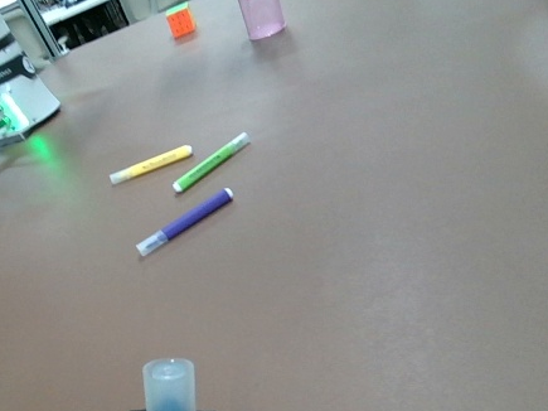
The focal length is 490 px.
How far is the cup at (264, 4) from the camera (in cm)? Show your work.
Physical size ~ 7.5 cm
Opposite edges: (242, 12), (278, 0)
Size in the image = sqrt((278 - 242)**2 + (12 - 0)**2) = 38 px
Distance from the camera = focal length * physical size / size in the image = 490 * 7.5 / 38 = 96.7 cm
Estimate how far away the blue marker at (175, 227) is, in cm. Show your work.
Physical size ~ 13.1 cm
Opposite edges: (139, 251), (231, 192)
Size in the image = sqrt((231 - 139)**2 + (251 - 192)**2) = 109 px
Distance from the camera = focal length * physical size / size in the image = 490 * 13.1 / 109 = 58.9 cm
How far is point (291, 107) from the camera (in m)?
0.72
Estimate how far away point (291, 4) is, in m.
1.15
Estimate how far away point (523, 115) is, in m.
0.51
